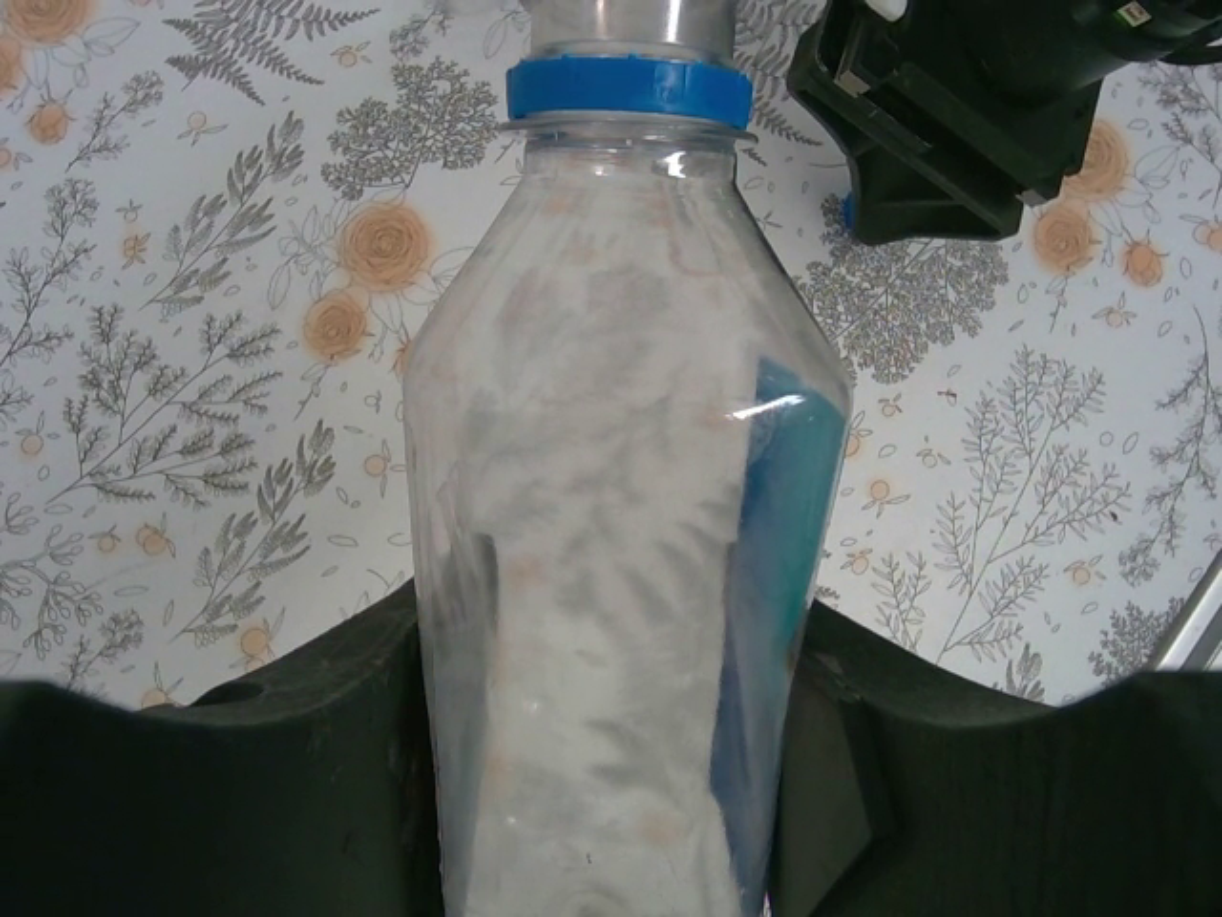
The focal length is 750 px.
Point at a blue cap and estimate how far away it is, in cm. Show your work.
Pixel: (548, 85)
Opposite edges: (508, 85), (750, 95)
Size in pixels = √((750 - 508)² + (95 - 85)²) = 242 px
Actual size ≈ 2.8 cm
Distance from the camera = focal length · actual size / size in pixels = 750 · 2.8 / 242 = 8.7 cm
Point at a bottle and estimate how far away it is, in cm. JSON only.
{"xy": [625, 386], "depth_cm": 7.6}
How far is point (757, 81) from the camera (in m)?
0.345
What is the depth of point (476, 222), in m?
0.335
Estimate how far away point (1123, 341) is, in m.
0.337
